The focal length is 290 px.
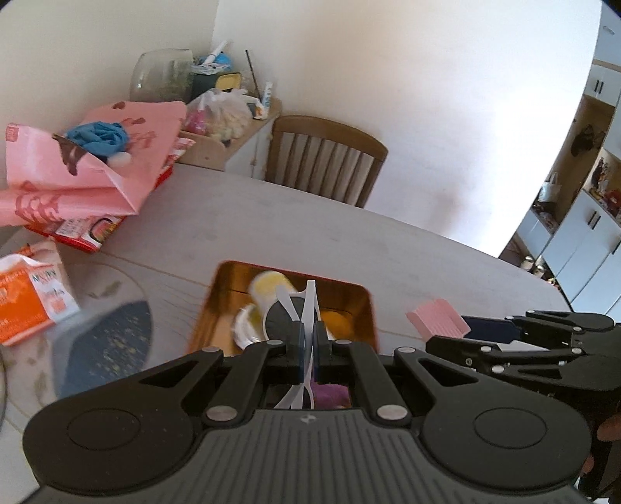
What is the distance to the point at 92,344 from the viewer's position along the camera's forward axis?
0.26 metres

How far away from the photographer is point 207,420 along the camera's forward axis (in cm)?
5.4

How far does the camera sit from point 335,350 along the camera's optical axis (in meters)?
0.10

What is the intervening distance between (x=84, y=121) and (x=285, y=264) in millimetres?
497

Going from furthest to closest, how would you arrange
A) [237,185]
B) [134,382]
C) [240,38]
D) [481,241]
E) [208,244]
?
[481,241], [240,38], [237,185], [208,244], [134,382]

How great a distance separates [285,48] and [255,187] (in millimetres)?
728

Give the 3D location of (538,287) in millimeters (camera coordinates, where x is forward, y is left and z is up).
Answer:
(571, -600, -76)

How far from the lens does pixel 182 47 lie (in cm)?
71.0

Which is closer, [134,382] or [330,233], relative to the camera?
[134,382]

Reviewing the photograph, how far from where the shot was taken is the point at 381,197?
4.132 ft

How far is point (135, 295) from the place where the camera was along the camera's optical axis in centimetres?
32.6

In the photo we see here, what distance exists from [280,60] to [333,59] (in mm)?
205

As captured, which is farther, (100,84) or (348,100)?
(348,100)

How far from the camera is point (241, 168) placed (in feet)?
2.53

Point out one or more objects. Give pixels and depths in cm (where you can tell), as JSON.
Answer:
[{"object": "tin", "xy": [217, 298]}, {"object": "orange packet", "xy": [27, 306]}, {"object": "blue speckled cloth", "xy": [104, 341], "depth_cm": 26.6}]

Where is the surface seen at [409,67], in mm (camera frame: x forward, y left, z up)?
(881, -391, 728)

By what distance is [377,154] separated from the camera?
1031 mm

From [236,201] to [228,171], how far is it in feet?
0.53
